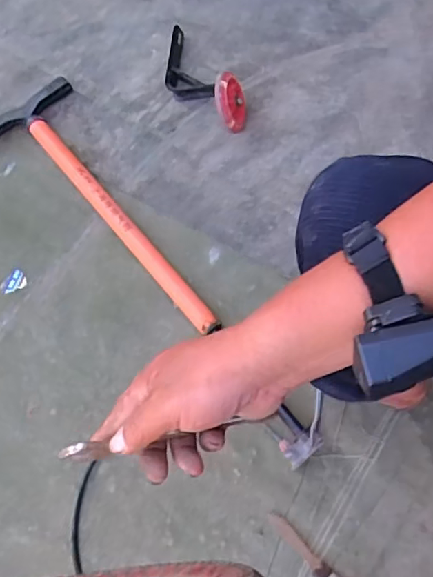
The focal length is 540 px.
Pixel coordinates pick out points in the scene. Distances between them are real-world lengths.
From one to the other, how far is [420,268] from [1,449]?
0.770 m

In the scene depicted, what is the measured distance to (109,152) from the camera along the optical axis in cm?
100.7

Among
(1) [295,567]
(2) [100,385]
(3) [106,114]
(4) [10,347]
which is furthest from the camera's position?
(3) [106,114]

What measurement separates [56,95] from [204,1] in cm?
36.5

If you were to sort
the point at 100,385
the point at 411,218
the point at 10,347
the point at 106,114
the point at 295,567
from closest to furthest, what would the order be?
the point at 411,218 → the point at 295,567 → the point at 100,385 → the point at 10,347 → the point at 106,114

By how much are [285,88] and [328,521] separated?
29.66 inches

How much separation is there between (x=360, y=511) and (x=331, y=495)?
0.045 metres

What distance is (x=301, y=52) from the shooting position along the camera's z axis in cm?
102.8

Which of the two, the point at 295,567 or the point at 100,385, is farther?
the point at 100,385

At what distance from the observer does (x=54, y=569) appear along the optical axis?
803mm

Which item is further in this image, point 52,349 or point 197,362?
point 52,349

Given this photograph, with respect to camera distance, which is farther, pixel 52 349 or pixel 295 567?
pixel 52 349

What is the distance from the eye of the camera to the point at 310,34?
1.040 m

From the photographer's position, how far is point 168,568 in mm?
594

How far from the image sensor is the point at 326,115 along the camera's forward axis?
96.3 centimetres

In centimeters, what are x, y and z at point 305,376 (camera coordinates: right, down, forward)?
(5.8, 5.6, 34.8)

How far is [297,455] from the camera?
30.87 inches

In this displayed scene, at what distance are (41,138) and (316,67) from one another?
538 mm

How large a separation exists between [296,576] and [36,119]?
0.894 metres

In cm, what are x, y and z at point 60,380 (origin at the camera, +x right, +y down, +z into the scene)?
(-23.1, 13.6, 85.6)

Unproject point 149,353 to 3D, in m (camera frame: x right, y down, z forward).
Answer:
(-0.102, 0.100, 0.875)

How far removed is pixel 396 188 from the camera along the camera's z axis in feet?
1.253

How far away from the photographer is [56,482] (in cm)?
85.4
